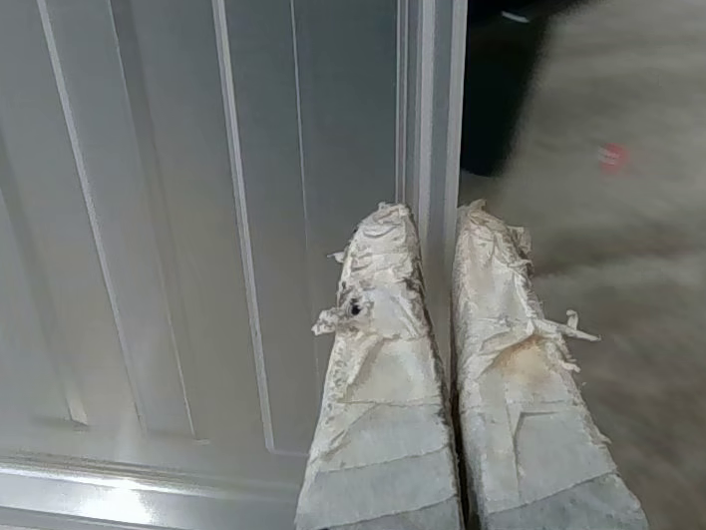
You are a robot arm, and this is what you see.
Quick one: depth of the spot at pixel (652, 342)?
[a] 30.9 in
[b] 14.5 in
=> [a]
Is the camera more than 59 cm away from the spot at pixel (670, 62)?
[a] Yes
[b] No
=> [a]
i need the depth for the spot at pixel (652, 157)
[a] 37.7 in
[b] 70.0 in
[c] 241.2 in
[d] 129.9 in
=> [a]
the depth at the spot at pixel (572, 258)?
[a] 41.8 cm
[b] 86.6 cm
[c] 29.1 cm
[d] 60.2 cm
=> [b]
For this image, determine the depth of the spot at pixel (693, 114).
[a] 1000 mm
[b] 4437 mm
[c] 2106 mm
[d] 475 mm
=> [a]
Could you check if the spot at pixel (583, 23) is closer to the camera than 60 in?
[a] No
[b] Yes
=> [b]
